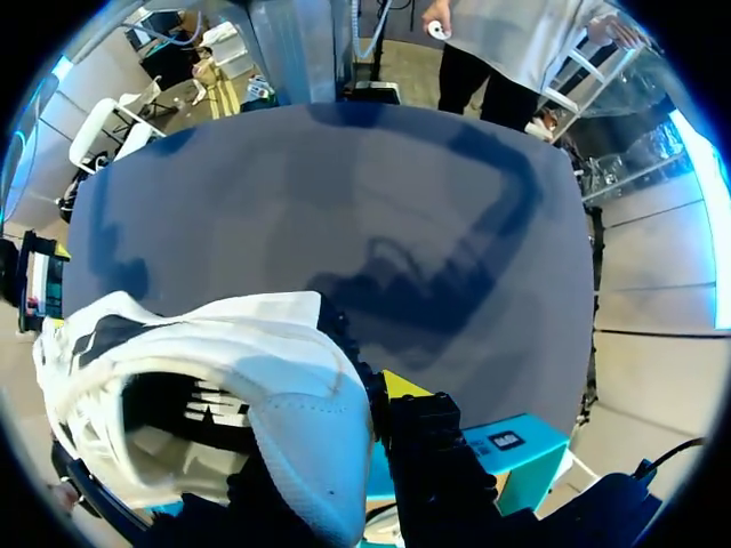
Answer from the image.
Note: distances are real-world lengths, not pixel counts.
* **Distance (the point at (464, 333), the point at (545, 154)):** 19.9 inches
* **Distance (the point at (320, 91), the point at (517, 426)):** 42.2 inches
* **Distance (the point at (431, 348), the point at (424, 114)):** 18.0 inches
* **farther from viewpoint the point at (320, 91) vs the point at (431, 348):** The point at (320, 91)
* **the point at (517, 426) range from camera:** 12.7 inches
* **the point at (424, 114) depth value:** 16.0 inches
